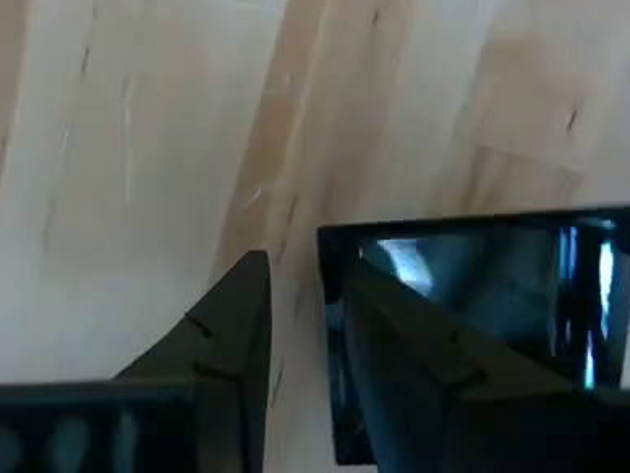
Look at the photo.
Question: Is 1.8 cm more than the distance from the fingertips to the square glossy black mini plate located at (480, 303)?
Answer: nope

